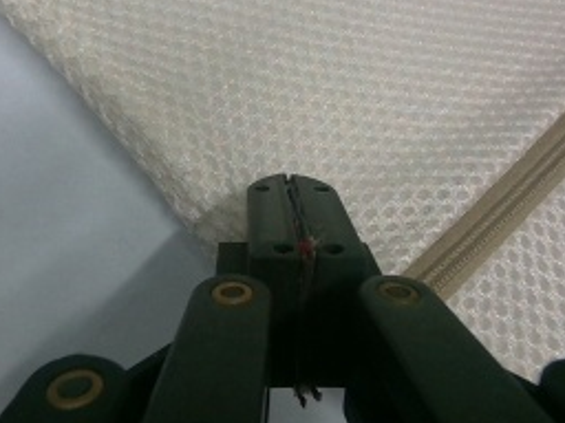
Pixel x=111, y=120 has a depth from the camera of 0.110 meters.
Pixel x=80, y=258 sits 0.103 meters from the camera.
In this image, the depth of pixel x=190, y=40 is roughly 0.122 meters.
